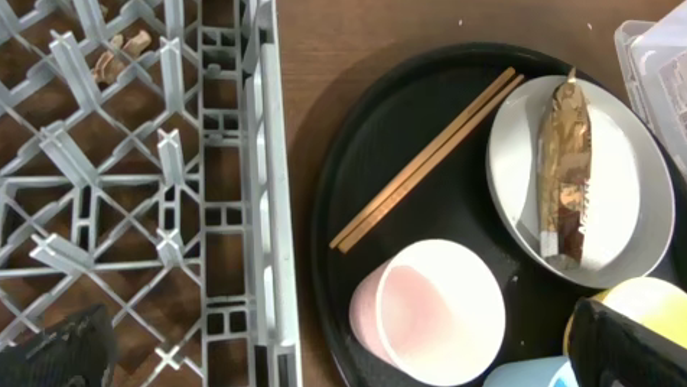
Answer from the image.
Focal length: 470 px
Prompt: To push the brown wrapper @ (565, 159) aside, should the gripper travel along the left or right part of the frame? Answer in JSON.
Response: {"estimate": "right"}

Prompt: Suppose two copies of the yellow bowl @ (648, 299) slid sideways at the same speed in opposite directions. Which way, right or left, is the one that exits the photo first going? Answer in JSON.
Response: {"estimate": "right"}

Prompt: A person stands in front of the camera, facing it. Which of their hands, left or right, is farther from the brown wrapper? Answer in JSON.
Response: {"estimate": "right"}

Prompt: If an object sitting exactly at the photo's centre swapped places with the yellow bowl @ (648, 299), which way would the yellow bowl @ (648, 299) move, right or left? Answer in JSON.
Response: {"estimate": "left"}

